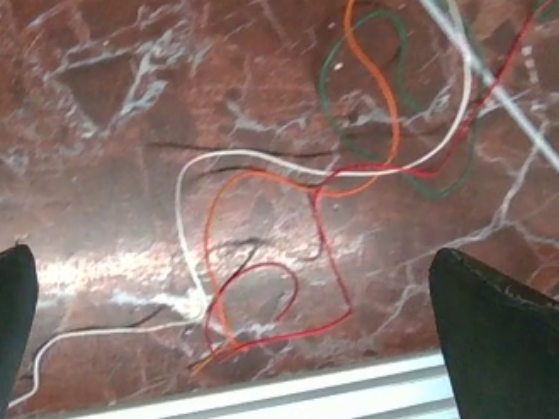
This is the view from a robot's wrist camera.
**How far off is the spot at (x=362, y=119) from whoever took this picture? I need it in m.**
Maybe 0.418 meters.

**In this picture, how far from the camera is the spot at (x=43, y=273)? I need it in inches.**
Its depth is about 14.6 inches.

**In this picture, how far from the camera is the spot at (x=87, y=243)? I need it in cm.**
Roughly 37.4 centimeters from the viewpoint.

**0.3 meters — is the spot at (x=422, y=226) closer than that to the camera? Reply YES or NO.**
NO.

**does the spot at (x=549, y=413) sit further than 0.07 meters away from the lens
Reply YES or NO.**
YES.

